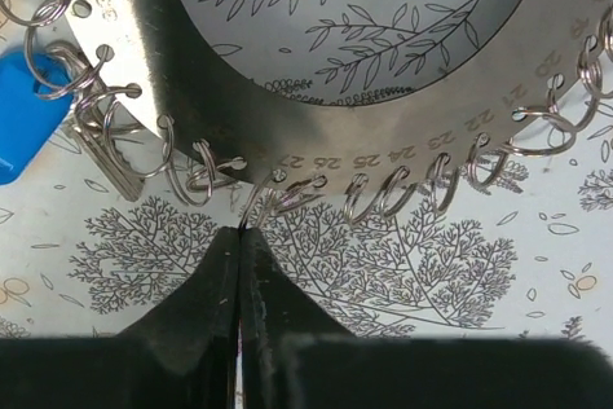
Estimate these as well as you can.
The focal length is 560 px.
[INFO] range to the blue key from gripper tips (centimetres): 7.0
